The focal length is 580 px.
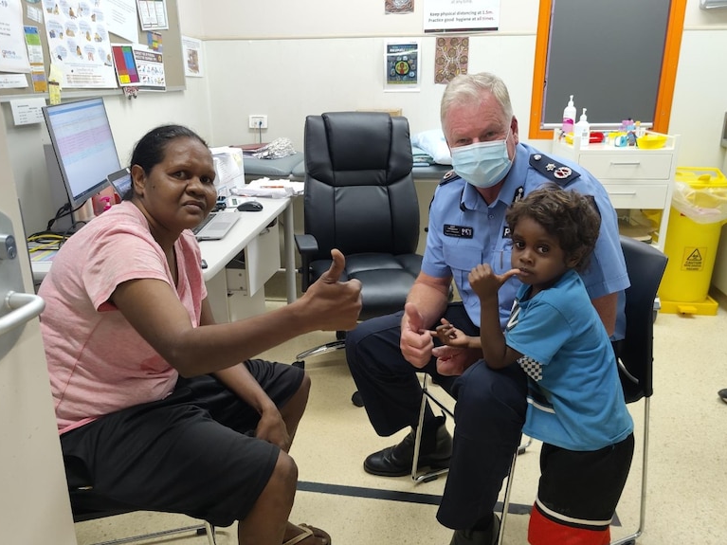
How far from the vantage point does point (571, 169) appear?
1.53 metres

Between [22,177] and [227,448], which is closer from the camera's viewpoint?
[227,448]

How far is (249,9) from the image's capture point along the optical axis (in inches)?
137

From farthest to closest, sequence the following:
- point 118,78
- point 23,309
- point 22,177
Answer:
1. point 118,78
2. point 22,177
3. point 23,309

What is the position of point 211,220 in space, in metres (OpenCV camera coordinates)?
(-0.59, -0.20, 2.27)

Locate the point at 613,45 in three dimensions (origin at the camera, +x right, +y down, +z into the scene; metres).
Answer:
(1.42, -1.29, 3.32)

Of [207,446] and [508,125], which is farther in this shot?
[508,125]

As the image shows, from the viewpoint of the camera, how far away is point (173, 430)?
1.12m

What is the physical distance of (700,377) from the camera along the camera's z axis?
2.54 m

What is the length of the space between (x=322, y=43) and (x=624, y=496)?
2.85 meters

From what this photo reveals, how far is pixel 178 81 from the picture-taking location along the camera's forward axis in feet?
10.4

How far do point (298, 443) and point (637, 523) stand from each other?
1.11 metres

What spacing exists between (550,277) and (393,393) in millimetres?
645

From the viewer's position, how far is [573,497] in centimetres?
130

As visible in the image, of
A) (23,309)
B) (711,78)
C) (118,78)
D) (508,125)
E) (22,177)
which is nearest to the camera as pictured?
(23,309)

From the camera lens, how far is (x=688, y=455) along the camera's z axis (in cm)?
202

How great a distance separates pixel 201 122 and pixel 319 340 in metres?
1.60

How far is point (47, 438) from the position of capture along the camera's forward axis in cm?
74

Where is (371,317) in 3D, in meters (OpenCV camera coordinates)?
(0.03, 0.17, 2.26)

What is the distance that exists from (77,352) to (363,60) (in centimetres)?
279

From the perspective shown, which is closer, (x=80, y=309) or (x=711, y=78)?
(x=80, y=309)

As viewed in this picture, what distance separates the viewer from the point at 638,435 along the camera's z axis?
2.13 metres

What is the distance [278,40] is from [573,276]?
9.17 ft
